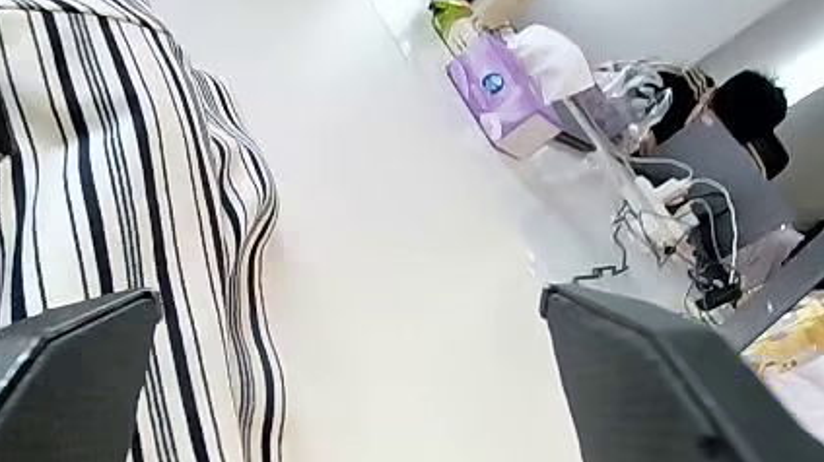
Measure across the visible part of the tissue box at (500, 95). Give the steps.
Physical span ≈ 14.8 cm
Endpoints: (468, 48), (537, 149)
Apparent span = sqrt((537 - 468)^2 + (149 - 48)^2) = 122 px
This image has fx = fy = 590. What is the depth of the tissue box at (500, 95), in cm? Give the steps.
Depth = focal length * physical span / apparent span = 590 * 14.8 / 122 = 71.6 cm
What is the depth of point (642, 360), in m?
0.07
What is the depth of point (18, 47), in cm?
19.9
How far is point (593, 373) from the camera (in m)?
0.08
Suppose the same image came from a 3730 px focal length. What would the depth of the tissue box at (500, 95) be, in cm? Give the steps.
Depth = focal length * physical span / apparent span = 3730 * 14.8 / 122 = 452.5 cm
